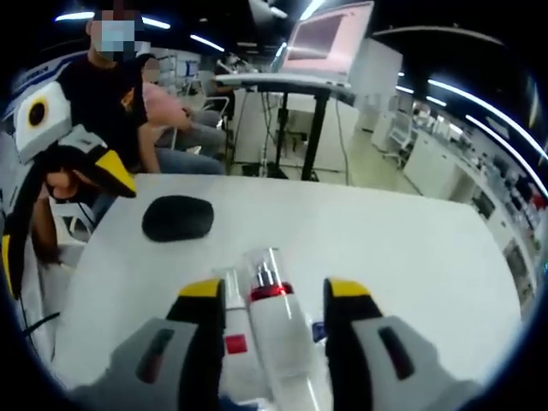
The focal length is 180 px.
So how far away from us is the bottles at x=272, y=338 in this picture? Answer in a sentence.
It's about 10.1 centimeters away.
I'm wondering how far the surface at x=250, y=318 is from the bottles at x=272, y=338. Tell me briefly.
Somewhere around 2.4 centimeters.
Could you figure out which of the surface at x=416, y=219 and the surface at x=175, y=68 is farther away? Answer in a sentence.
The surface at x=175, y=68 is the farther one.
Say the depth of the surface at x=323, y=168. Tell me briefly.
Maybe 188.8 centimeters.
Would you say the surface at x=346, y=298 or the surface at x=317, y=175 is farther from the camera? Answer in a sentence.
That's the surface at x=317, y=175.
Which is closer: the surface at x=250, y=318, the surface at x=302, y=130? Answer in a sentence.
I'd say the surface at x=250, y=318.
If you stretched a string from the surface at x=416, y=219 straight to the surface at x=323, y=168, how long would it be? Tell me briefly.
Roughly 167.8 centimeters in a straight line.
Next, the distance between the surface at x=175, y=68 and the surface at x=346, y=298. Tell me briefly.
~546.3 centimeters
